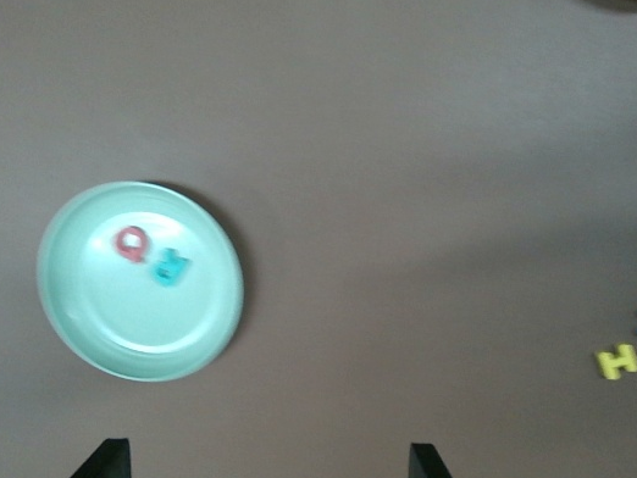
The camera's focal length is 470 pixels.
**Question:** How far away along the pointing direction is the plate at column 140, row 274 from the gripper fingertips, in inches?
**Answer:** Approximately 13 in.

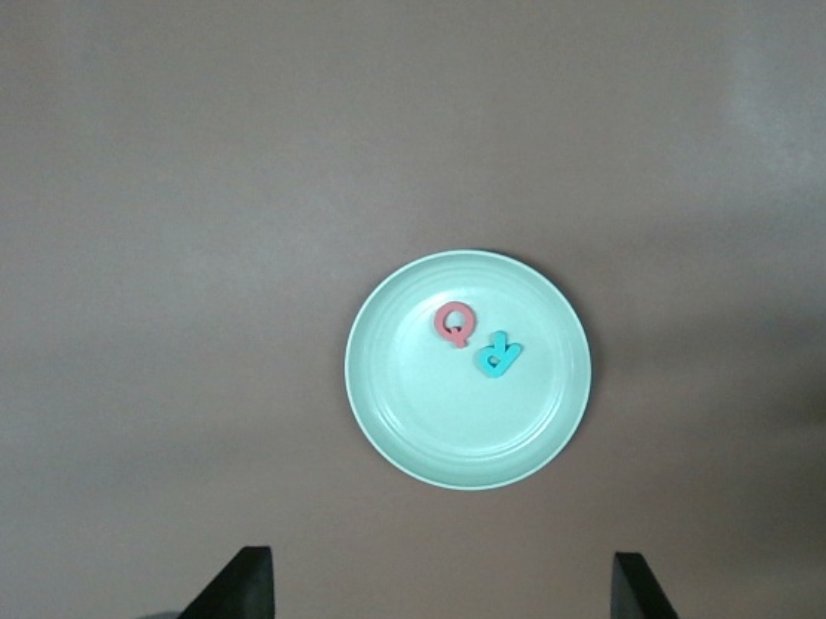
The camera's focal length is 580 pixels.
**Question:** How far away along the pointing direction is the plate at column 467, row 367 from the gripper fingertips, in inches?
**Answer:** Approximately 13 in.

